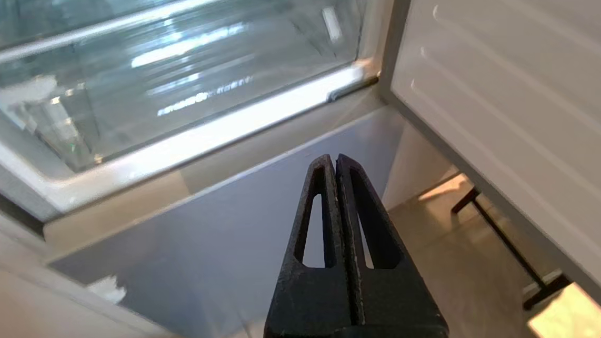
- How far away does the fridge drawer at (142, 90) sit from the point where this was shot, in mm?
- approximately 441 mm
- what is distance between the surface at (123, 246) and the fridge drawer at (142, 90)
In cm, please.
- approximately 22.9 cm
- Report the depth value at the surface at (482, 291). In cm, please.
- approximately 120.0 cm
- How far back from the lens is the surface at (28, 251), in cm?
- approximately 53.2 cm
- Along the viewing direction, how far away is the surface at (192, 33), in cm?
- approximately 42.8 cm
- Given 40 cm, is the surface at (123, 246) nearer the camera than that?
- no
